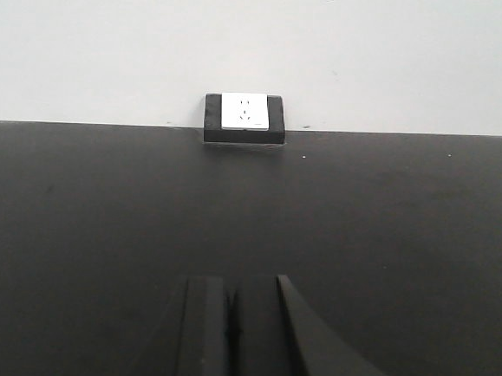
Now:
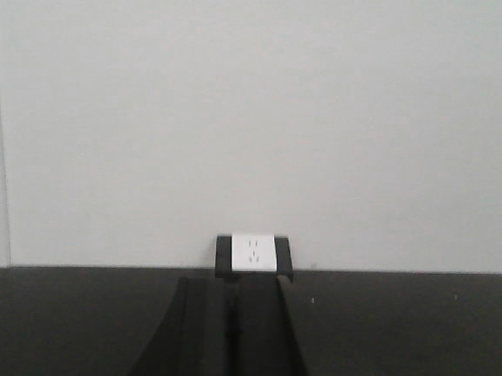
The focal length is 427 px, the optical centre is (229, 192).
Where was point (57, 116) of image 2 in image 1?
out of view
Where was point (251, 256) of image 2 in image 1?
[242, 115]
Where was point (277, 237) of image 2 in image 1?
[269, 97]
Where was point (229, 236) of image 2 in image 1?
[219, 95]
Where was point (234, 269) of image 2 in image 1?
[224, 127]
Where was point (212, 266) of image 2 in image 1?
[201, 125]
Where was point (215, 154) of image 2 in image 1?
out of view
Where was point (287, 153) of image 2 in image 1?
out of view
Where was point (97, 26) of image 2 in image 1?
out of view
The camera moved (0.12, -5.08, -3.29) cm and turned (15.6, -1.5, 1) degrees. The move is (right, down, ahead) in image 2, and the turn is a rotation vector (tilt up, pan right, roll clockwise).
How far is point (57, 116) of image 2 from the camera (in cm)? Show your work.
In image 1: out of view, so can't triangulate
Depth ~ 84.4 cm
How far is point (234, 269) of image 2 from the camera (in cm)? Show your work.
In image 1: (224, 127)
Lens distortion: small
With the camera's turn undone = (224, 127) rotated by (-15.6, 1.5, -1) degrees = (235, 244)
Disparity in y = 244 - 269 = -25 px
Pixels from centre = 244 - 192 = 52 px
Depth = (focal length * move down - pixels from centre * move ahead) / disparity = (427 * (-5.08) - 52 * (-3.29)) / (-25) = (-2169.16 - (-171.08)) / (-25) = -1998.08 / (-25) = 79.9 cm
